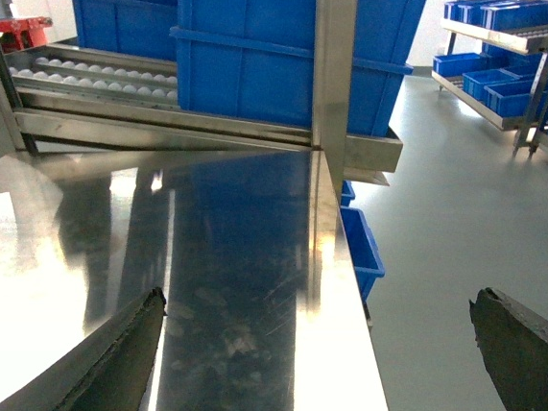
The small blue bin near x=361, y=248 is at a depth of 1.23 metres.
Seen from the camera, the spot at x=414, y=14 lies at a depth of 0.71 metres.
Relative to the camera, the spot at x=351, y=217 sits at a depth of 1.35 metres.
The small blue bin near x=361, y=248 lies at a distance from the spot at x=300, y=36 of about 0.71 metres.
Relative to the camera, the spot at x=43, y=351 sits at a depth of 0.34 metres.
